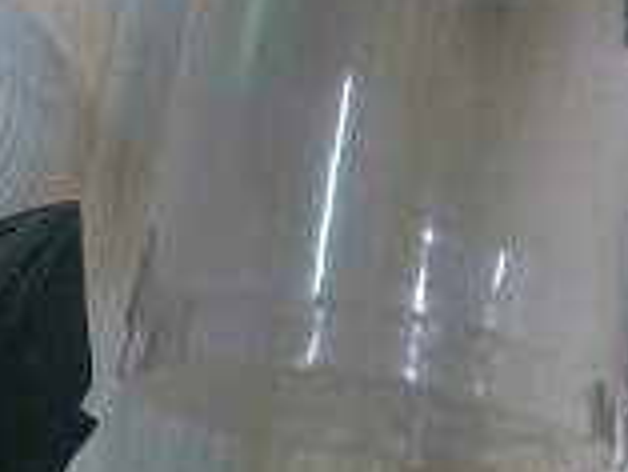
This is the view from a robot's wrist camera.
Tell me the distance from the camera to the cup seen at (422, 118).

3.5 inches

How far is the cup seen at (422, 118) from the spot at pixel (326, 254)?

0.7 inches

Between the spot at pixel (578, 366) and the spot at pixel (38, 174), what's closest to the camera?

the spot at pixel (578, 366)

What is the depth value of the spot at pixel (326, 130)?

3.6 inches

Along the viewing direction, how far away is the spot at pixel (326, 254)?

3.5 inches

